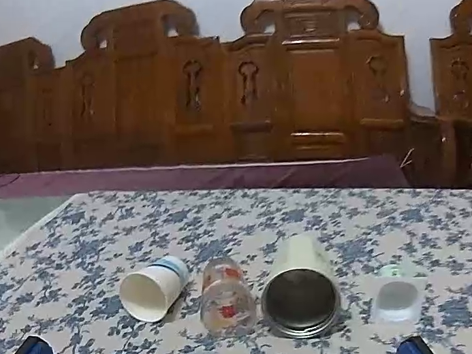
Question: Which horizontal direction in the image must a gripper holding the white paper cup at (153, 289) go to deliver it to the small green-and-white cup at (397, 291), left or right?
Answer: Right.

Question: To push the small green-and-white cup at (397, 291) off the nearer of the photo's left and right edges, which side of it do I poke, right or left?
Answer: Left.

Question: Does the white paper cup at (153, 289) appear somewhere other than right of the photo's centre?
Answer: Yes.

